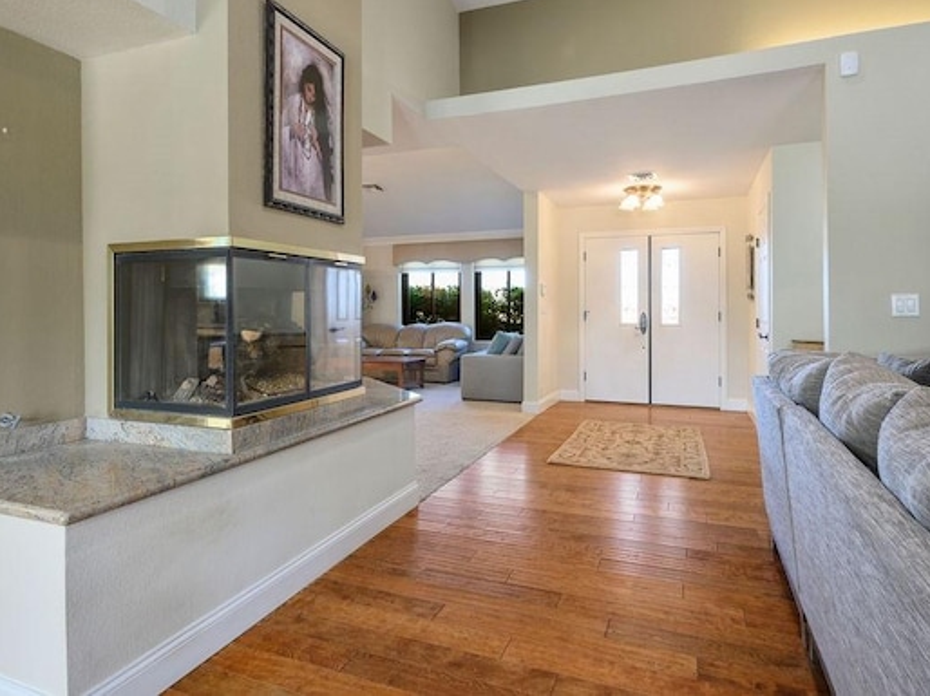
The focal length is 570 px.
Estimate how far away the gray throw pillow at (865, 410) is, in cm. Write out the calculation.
Opposite edges: (894, 371), (851, 452)
True span ~ 23.5 cm
Apparent span = sqrt((894 - 851)**2 + (452 - 371)**2) = 92 px
Distance = focal length * true span / apparent span = 570 * 23.5 / 92 = 145.6 cm
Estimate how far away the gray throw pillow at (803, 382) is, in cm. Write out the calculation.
Opposite edges: (770, 356), (838, 356)
True span ~ 24.9 cm
Apparent span = 838 - 770 = 68 px
Distance = focal length * true span / apparent span = 570 * 24.9 / 68 = 208.7 cm
